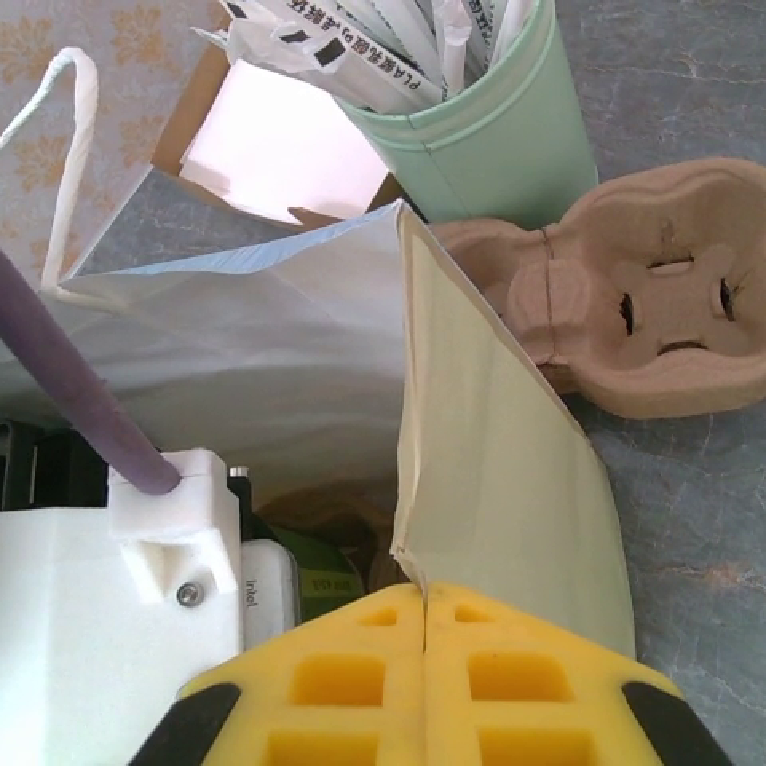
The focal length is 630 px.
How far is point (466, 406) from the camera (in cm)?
11.9
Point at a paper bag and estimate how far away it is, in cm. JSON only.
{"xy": [296, 355], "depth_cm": 16.0}
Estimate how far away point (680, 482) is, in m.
0.319
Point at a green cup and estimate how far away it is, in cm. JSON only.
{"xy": [501, 150], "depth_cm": 27.9}
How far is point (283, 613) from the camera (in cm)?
13.9
